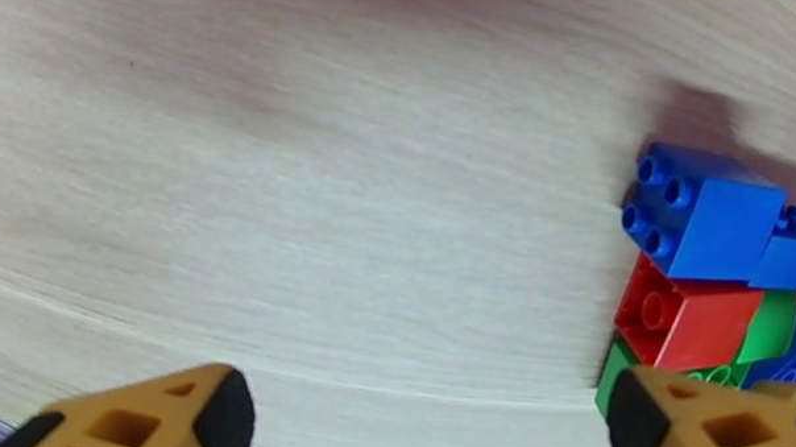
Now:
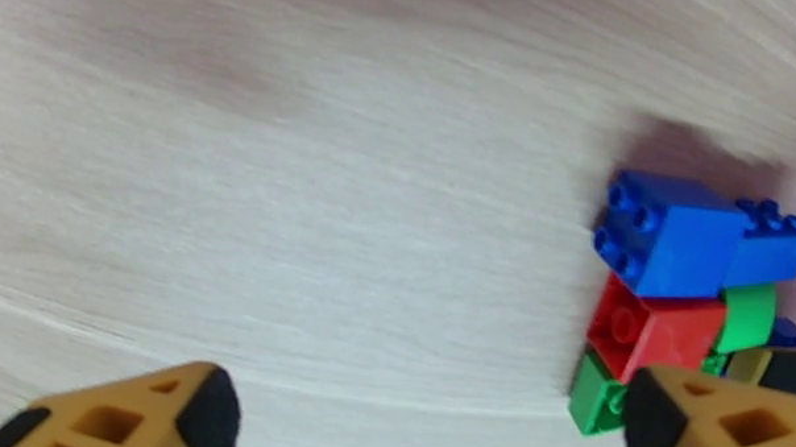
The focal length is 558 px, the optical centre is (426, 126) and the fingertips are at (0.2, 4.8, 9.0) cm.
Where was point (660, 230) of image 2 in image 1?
[693, 205]
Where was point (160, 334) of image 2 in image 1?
[163, 319]
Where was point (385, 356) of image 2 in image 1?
[400, 344]
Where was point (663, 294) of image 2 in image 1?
[697, 276]
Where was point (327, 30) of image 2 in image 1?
out of view
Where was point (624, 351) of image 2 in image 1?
[654, 339]
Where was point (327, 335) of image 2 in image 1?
[338, 321]
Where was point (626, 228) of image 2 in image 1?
[657, 205]
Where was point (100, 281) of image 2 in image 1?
[101, 263]
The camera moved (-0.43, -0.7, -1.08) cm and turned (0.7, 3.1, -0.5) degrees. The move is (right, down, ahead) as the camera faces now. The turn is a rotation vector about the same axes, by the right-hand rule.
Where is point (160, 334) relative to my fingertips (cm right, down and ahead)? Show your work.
Same point in image 1: (163, 319)
Lens distortion: too large to triangulate
Depth by eye ≈ 16.5 cm
Right of the camera ≈ -9.2 cm
Down from the camera ≈ 7.2 cm
Offset = (right, down, depth) - fingertips = (-9.2, 7.2, 16.5) - (0.2, 4.8, 9.0) = (-9.4, 2.4, 7.5) cm
Would closing now pinch that exact spot? no
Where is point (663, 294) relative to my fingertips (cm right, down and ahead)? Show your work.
Same point in image 1: (697, 276)
Lens distortion: too large to triangulate
Depth by eye ≈ 16.1 cm
Right of the camera ≈ 7.7 cm
Down from the camera ≈ 5.4 cm
Offset = (right, down, depth) - fingertips = (7.7, 5.4, 16.1) - (0.2, 4.8, 9.0) = (7.5, 0.6, 7.1) cm
Would closing now pinch that exact spot? no
